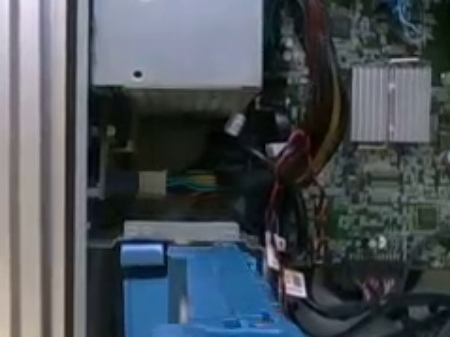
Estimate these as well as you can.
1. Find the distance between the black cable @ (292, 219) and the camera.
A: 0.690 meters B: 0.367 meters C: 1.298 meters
B
